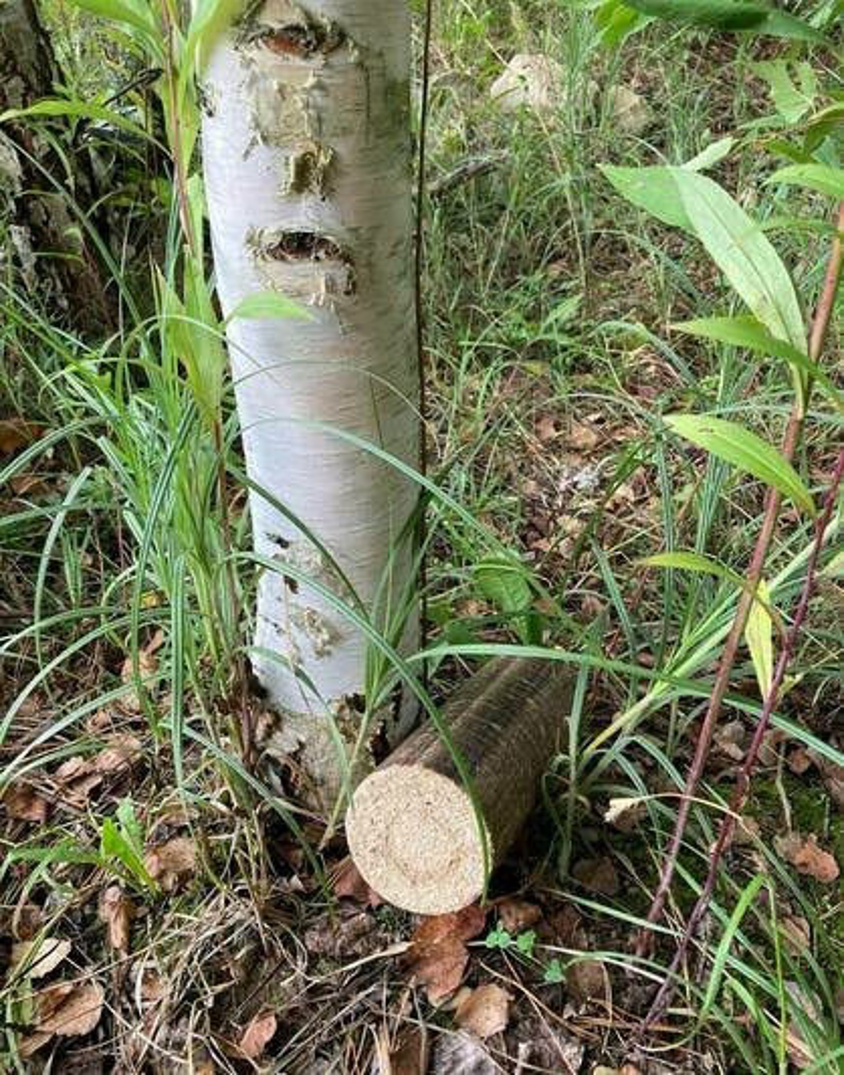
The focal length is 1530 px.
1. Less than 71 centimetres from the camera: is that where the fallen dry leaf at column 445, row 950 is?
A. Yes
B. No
B
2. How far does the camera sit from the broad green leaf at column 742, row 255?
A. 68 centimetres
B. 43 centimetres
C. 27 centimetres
A
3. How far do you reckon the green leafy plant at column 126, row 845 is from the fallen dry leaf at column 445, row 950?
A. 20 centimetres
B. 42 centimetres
A
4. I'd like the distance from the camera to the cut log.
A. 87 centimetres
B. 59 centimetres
A
